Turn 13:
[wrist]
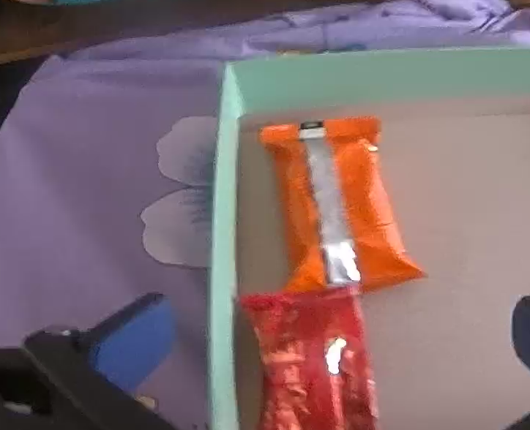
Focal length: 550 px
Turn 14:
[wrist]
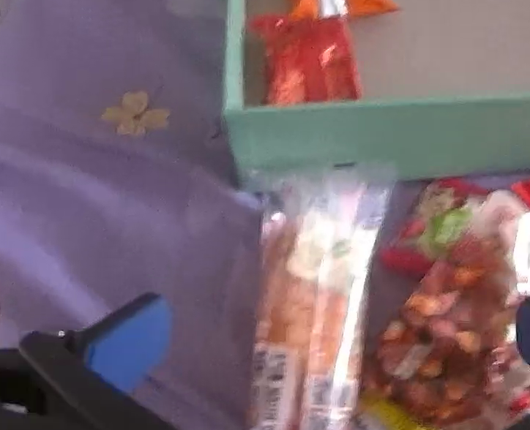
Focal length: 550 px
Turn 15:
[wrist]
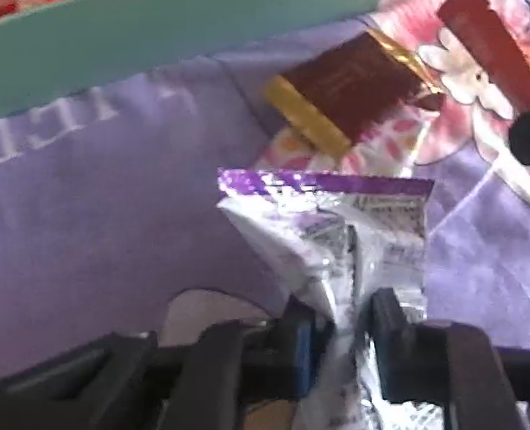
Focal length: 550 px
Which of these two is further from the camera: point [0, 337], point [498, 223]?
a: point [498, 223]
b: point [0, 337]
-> a: point [498, 223]
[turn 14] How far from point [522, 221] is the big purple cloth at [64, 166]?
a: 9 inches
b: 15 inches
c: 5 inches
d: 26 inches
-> a: 9 inches
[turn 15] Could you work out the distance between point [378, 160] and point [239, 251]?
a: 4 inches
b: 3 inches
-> b: 3 inches
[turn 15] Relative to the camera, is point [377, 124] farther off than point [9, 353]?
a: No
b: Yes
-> b: Yes
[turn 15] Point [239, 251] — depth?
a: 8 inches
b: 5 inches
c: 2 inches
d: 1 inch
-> a: 8 inches
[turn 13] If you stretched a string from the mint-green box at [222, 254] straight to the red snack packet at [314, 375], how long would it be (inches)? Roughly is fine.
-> 3 inches
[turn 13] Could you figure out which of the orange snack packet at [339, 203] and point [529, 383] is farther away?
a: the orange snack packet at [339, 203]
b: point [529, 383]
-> a: the orange snack packet at [339, 203]
